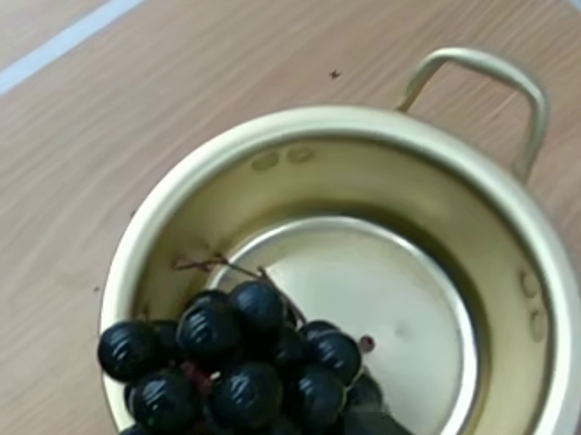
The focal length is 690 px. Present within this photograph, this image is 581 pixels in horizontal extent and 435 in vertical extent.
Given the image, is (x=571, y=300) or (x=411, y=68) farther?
(x=411, y=68)

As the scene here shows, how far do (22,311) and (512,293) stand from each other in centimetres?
21.4

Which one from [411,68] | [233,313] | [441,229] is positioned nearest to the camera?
[233,313]

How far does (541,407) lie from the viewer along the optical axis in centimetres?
23.0

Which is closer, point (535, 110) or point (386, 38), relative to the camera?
point (535, 110)

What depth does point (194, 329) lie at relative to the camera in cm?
21.8

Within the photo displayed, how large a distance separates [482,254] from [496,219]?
0.02 m

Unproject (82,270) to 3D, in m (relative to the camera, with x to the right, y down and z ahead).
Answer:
(-0.098, 0.025, 0.319)

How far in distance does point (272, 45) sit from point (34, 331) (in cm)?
18.4

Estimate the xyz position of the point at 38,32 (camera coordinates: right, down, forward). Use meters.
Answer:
(-0.136, -0.099, 0.364)

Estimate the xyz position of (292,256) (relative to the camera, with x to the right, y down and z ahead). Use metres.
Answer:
(0.000, 0.018, 0.314)

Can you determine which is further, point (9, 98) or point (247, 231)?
point (9, 98)

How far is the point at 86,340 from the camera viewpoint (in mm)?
308

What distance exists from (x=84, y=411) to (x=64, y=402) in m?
0.01

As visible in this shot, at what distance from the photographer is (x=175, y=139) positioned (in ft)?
1.12

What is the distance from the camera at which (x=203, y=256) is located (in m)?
0.30

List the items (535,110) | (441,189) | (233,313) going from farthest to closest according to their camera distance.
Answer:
(441,189) → (535,110) → (233,313)

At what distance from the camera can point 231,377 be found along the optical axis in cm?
21.0

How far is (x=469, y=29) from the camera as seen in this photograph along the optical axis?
0.36 metres

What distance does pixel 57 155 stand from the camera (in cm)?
34.0

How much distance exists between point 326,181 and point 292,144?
0.03 metres

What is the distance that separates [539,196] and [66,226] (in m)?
0.22

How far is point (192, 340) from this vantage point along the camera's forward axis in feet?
0.71
